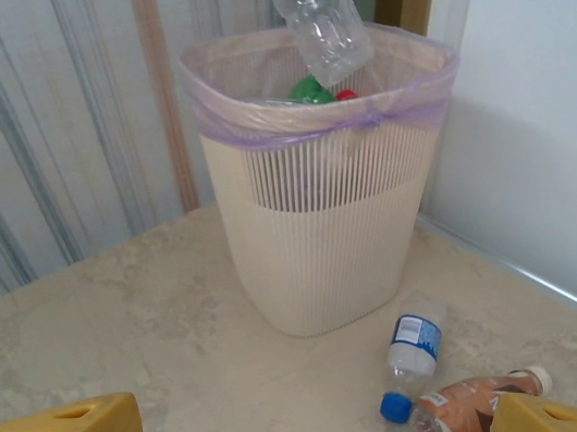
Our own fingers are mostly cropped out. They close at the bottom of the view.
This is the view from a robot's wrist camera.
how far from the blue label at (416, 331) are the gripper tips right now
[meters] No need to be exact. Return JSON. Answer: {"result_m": 0.40}
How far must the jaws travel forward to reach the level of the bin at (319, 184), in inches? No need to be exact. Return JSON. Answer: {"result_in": 12}
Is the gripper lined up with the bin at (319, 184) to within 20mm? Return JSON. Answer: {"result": false}
